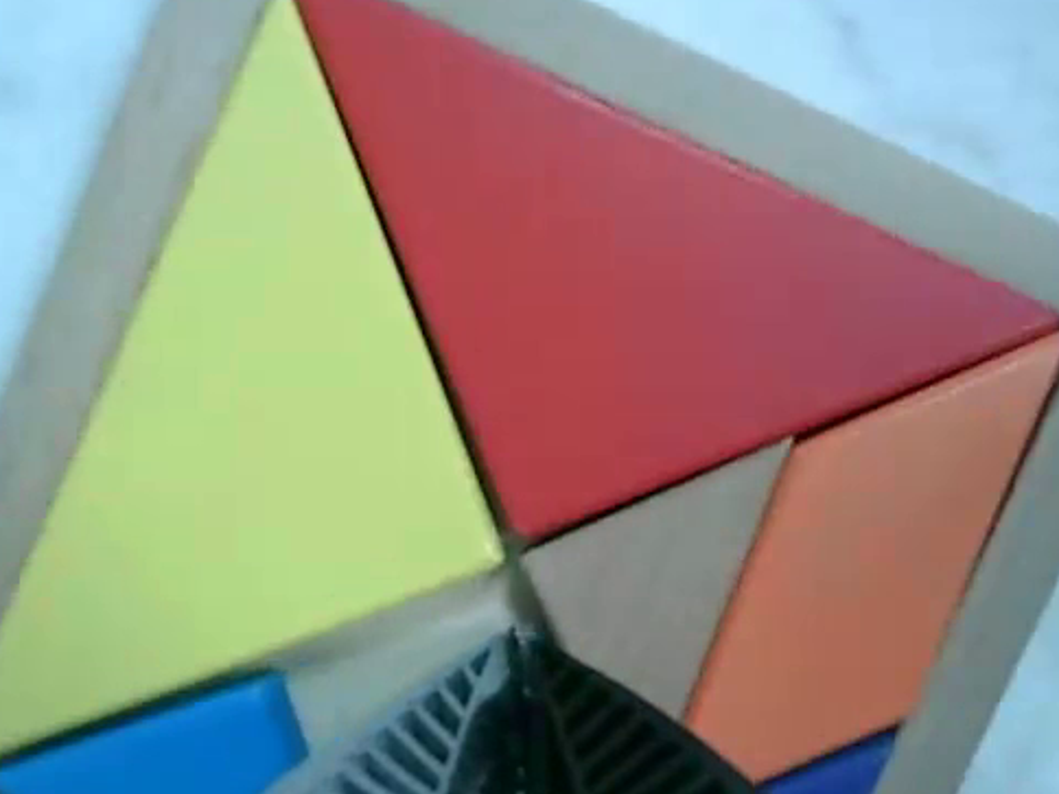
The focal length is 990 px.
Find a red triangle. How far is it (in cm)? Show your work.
Location: (648, 274)
Endpoints: (505, 520), (681, 141)
Size in the image = √((681 - 505)² + (520 - 141)²) = 418 px
Real size ≈ 5.1 cm
Depth = focal length · real size / size in the image = 990 · 5.1 / 418 = 12.1 cm
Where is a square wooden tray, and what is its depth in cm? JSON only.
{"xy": [110, 252], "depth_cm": 12.0}
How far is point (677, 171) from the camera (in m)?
0.121
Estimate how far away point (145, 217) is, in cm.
12.0
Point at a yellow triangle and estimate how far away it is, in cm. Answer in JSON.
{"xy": [250, 425], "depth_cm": 12.2}
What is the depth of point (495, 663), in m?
0.119
